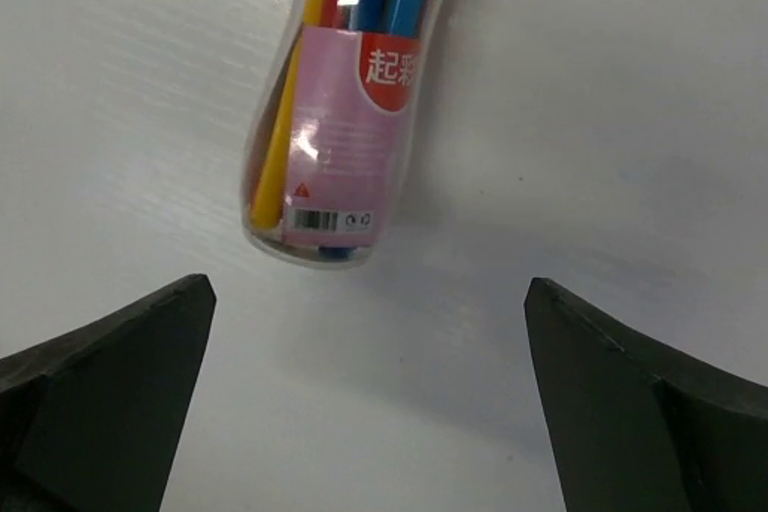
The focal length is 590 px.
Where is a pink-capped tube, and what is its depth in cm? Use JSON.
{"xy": [346, 100], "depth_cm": 15.6}
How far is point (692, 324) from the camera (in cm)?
20.6
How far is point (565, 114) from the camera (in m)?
0.191
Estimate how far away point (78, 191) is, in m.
0.217
